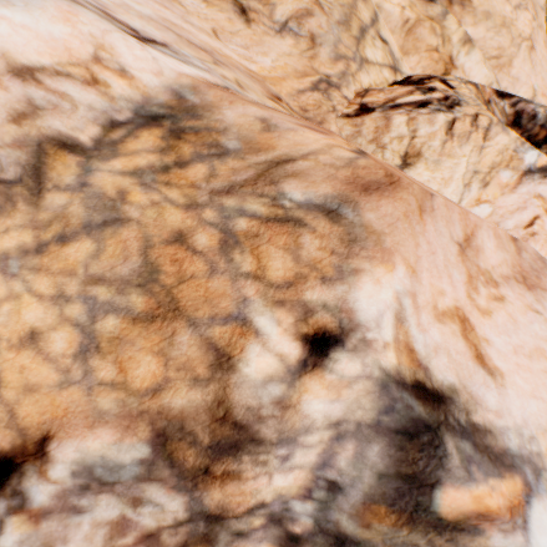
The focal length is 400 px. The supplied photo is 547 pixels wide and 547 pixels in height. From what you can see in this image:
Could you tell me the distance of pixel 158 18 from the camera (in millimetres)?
5994

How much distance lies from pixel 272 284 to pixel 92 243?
1241mm

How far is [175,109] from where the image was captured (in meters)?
3.57

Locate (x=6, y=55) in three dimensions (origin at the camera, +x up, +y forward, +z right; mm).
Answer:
(1658, 3147, -2063)

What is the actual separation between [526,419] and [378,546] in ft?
4.43

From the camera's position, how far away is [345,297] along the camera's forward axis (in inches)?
98.3

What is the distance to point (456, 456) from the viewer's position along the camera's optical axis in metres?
2.26

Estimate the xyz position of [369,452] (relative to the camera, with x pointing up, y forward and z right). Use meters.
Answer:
(-1.09, 2.34, 0.57)

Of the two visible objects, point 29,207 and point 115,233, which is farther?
point 29,207

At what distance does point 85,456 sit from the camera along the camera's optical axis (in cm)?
201

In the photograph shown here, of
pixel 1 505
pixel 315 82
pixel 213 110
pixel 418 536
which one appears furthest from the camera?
pixel 315 82

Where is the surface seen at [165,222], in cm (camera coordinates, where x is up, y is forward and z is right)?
(33, 272, -74)

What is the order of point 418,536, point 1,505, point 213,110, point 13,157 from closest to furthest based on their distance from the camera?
1. point 1,505
2. point 418,536
3. point 13,157
4. point 213,110

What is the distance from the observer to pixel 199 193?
2.91 meters

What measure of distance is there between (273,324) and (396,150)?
5.20 meters

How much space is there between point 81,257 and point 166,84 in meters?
2.04

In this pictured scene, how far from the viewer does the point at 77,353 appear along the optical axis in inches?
89.3

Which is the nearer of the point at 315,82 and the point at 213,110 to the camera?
the point at 213,110

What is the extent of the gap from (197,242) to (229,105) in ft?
5.30

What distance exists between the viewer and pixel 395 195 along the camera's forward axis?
300 cm

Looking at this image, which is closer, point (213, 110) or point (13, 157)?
point (13, 157)

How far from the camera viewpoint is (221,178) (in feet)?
9.90

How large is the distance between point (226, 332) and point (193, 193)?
3.67ft
